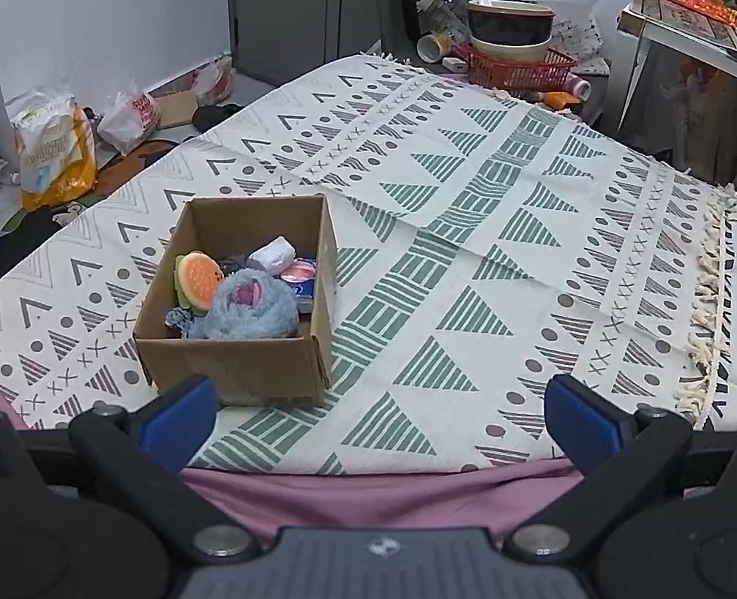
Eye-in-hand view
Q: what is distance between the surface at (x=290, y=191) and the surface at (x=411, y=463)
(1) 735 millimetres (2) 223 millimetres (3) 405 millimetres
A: (3) 405 millimetres
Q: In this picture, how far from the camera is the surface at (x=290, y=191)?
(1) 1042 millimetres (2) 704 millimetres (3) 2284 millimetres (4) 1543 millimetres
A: (2) 704 millimetres
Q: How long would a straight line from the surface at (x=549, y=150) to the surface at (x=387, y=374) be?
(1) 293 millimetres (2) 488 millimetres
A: (2) 488 millimetres
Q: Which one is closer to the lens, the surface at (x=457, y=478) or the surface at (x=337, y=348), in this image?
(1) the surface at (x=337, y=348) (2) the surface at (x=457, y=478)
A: (2) the surface at (x=457, y=478)
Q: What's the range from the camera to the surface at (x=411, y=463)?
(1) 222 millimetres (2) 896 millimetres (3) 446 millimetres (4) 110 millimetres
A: (3) 446 millimetres
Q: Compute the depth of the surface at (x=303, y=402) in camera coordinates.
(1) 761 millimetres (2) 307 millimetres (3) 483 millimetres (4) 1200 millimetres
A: (3) 483 millimetres
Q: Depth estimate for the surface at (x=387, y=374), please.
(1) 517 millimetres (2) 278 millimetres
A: (1) 517 millimetres
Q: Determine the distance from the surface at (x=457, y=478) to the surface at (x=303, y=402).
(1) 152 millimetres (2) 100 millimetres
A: (1) 152 millimetres
